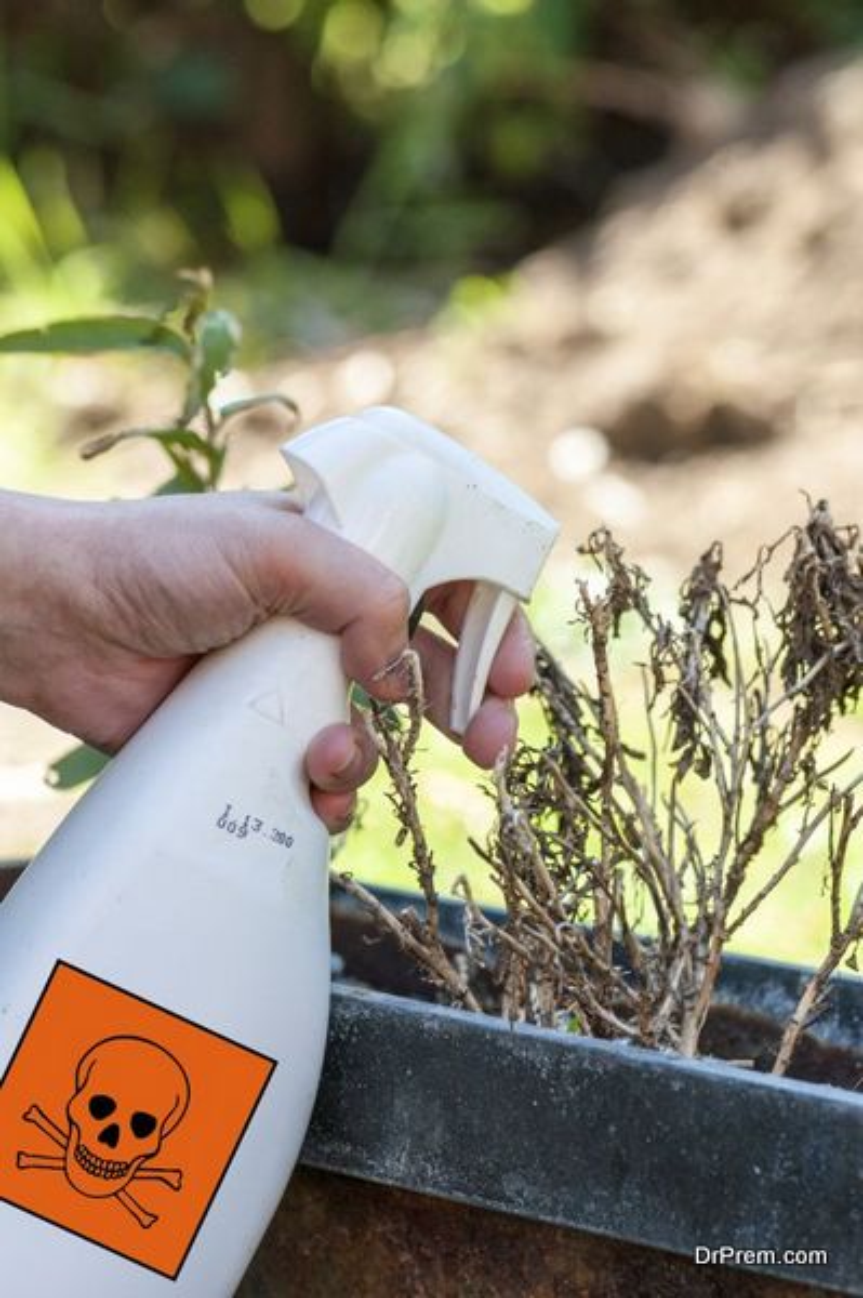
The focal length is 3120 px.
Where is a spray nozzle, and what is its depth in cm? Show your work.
Position in the image: (427, 524)
Endpoints: (332, 420), (509, 619)
Span in pixels = √((509 - 332)² + (619 - 420)²) = 266 px
True span ≈ 8.5 cm
Distance = focal length · true span / span in pixels = 3120 · 8.5 / 266 = 99.7 cm
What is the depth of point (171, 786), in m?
0.956
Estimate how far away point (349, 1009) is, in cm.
95.9
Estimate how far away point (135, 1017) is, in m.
0.937
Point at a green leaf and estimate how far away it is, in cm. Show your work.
Position in the image: (169, 446)
Endpoints: (87, 442), (223, 457)
Span in pixels = √((223 - 87)² + (457 - 442)²) = 137 px
True span ≈ 5.1 cm
Distance = focal length · true span / span in pixels = 3120 · 5.1 / 137 = 116.1 cm
